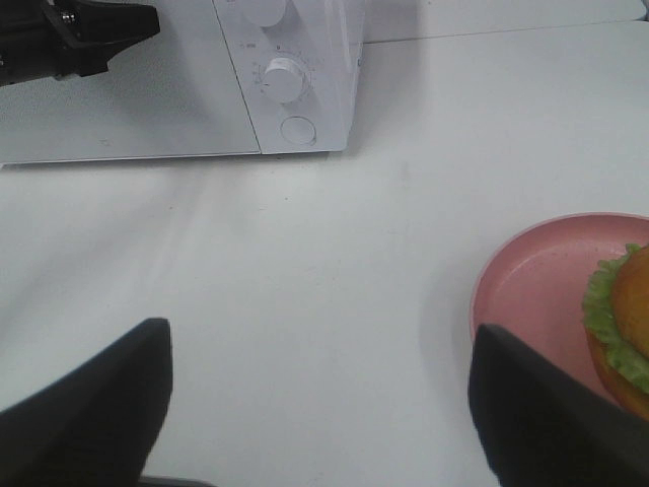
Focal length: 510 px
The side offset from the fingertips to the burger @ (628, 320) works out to 17.1 cm to the right.
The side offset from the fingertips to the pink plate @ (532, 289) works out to 16.1 cm to the right.
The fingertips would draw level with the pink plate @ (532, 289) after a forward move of 23.7 cm.
